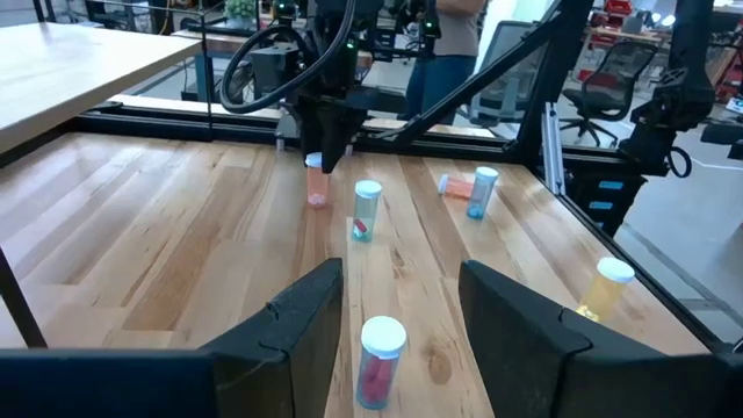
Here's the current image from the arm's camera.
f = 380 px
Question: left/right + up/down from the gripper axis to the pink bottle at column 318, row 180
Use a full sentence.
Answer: The sideways and vertical offset from the gripper's axis to the pink bottle at column 318, row 180 is 0.075 m left and 0.059 m down.

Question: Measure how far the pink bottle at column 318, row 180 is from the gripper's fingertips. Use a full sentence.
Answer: The distance from the fingertips to the pink bottle at column 318, row 180 is 0.339 m.

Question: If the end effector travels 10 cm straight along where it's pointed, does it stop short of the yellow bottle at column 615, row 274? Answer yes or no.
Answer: yes

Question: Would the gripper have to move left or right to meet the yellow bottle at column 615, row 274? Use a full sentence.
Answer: To reach the yellow bottle at column 615, row 274, the hand has to go right.

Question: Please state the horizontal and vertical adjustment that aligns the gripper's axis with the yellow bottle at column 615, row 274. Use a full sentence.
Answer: The in-plane displacement from the gripper axis to the yellow bottle at column 615, row 274 amounts to 0.187 m right and 0.097 m down.

